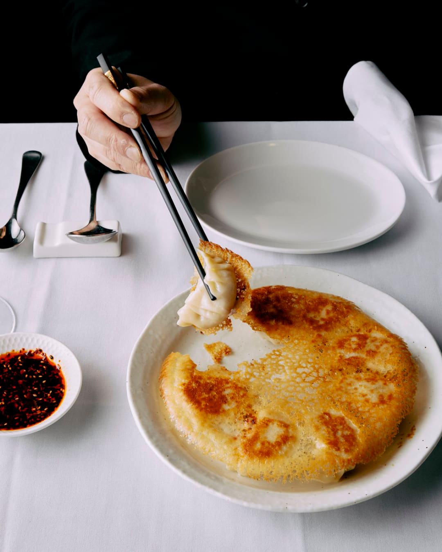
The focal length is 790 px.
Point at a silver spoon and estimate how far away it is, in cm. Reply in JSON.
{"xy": [93, 225], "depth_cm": 75.9}
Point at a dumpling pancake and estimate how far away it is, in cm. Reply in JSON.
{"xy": [296, 392], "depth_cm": 59.6}
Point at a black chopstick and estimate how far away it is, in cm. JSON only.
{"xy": [158, 174], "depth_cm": 61.1}
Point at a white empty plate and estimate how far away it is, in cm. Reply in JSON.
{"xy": [296, 196], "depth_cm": 82.7}
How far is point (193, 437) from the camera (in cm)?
57.7
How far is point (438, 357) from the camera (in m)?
0.62
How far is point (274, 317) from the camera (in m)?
0.65
